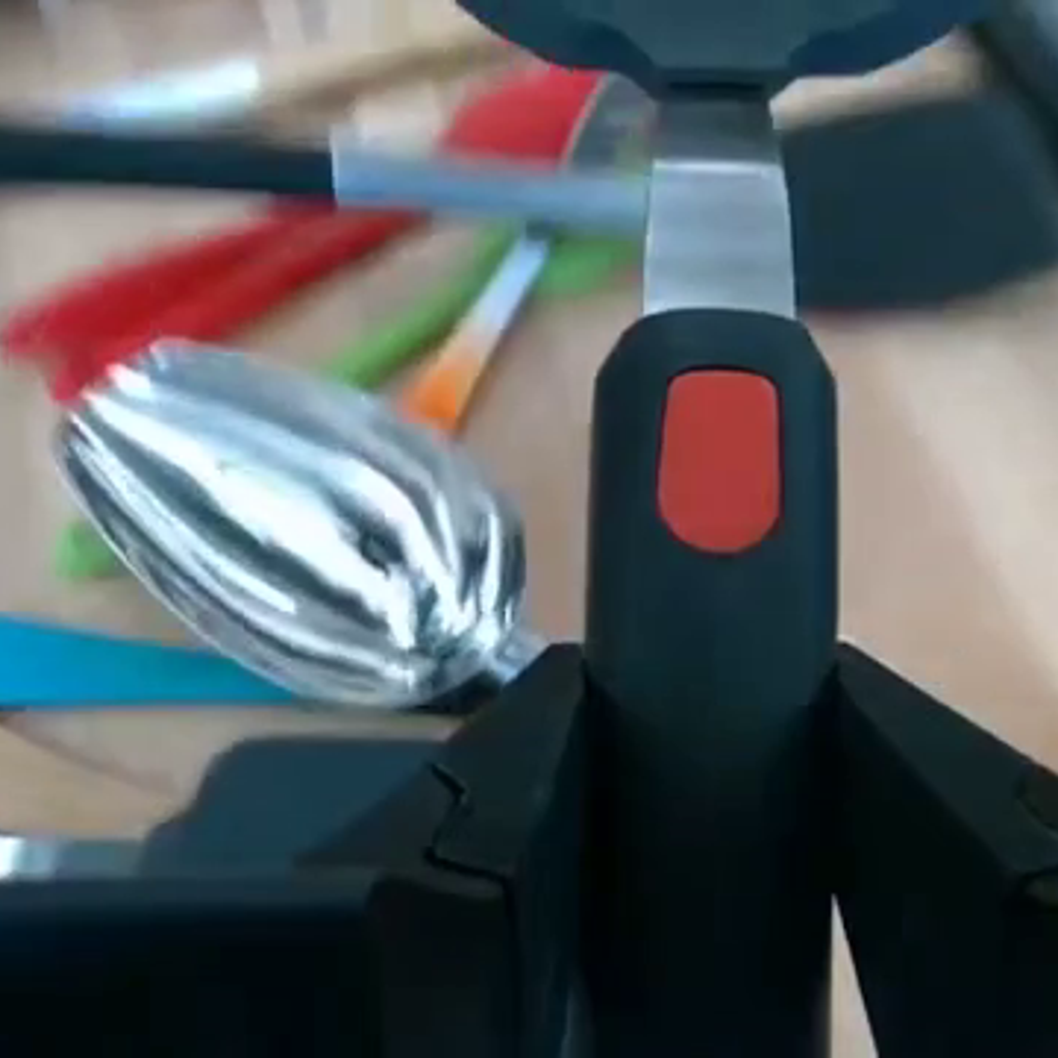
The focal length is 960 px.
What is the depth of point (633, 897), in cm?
9.0
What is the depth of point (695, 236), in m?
0.12
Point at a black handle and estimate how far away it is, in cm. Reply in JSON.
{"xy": [692, 636], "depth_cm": 9.3}
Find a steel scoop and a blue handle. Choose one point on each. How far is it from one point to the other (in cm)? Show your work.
Steel scoop: at (295, 559), depth ~ 21.6 cm
Blue handle: at (92, 662), depth ~ 23.3 cm
Difference in the image plane ~ 6.2 cm
Depth difference = 23.3 - 21.6 = 1.7 cm
Total distance = sqrt(difference in the image plane**2 + depth difference**2) = sqrt(6.2**2 + 1.7**2) = 6.4 cm
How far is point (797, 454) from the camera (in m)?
0.10
